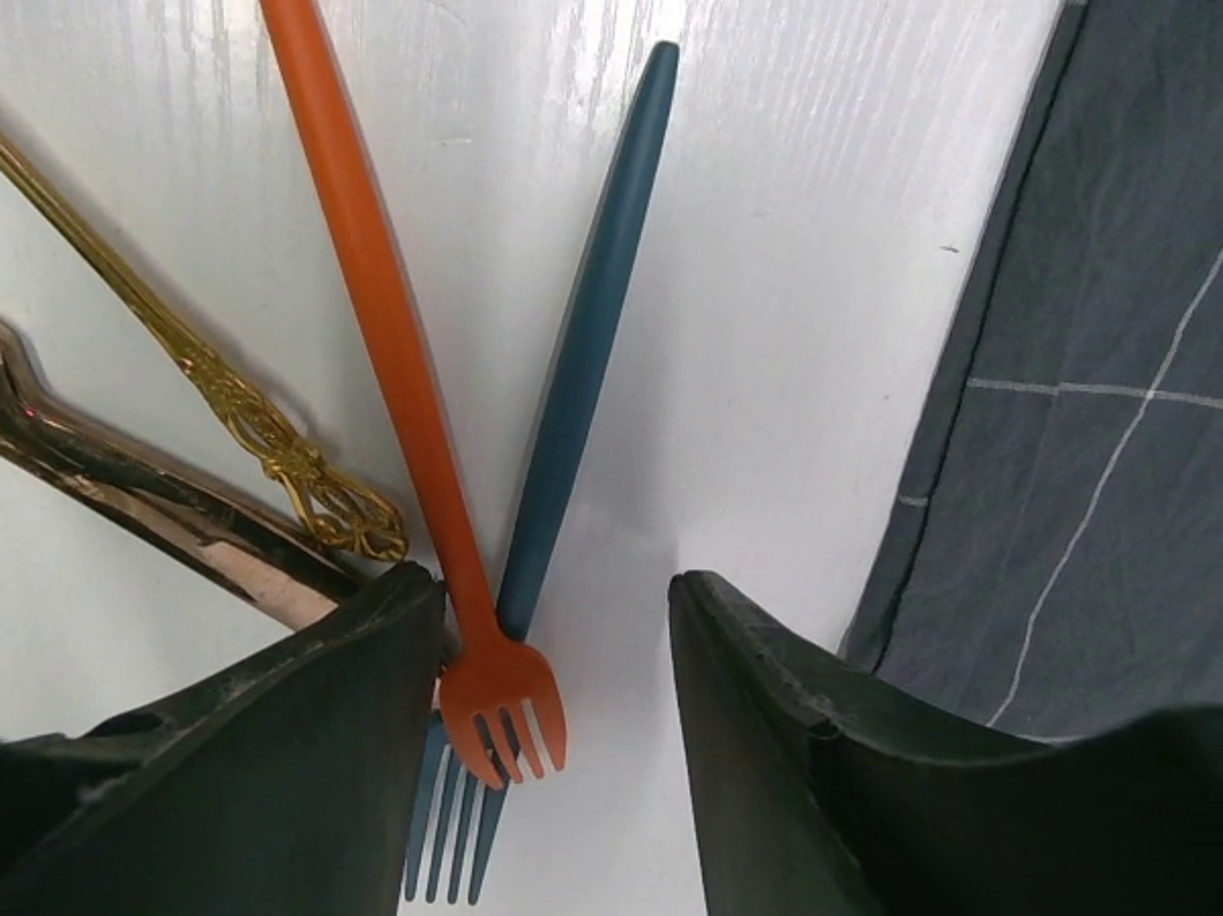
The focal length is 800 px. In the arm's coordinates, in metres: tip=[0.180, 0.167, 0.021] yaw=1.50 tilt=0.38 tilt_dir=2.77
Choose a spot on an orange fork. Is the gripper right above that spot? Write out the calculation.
Orange fork: pixel (497, 672)
Where the gripper would land: (550, 563)
Offset right in the image ≈ -0.012 m
Offset up in the image ≈ -0.021 m
Image right, in the arm's axes = (cos(yaw), sin(yaw)) = (cos(1.50), sin(1.50)) = (0.071, 0.997)
Image up, in the arm's axes = (-sin(yaw), cos(yaw)) = (-0.997, 0.071)
Move = offset right × image right + offset up × image up = -0.012 × (0.071, 0.997) + (-0.021) × (-0.997, 0.071) = (0.020, -0.013) m
Goal = tip + move = (0.180, 0.167) + (0.020, -0.013) = (0.200, 0.154) m
Length of the move = √(0.020² + (-0.013)²) = 0.024 m
Lined up (within 0.02 m)? 0.024 ≥ 0.02, so no
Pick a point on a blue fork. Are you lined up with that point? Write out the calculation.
Blue fork: pixel (597, 304)
Where the gripper would land: (550, 563)
Offset right in the image ≈ 0.008 m
Offset up in the image ≈ 0.051 m
Image right, in the arm's axes = (cos(yaw), sin(yaw)) = (cos(1.50), sin(1.50)) = (0.071, 0.997)
Image up, in the arm's axes = (-sin(yaw), cos(yaw)) = (-0.997, 0.071)
Move = offset right × image right + offset up × image up = 0.008 × (0.071, 0.997) + 0.051 × (-0.997, 0.071) = (-0.050, 0.012) m
Goal = tip + move = (0.180, 0.167) + (-0.050, 0.012) = (0.130, 0.179) m
Length of the move = √((-0.050)² + 0.012²) = 0.051 m
Lined up (within 0.02 m)? 0.051 ≥ 0.02, so no
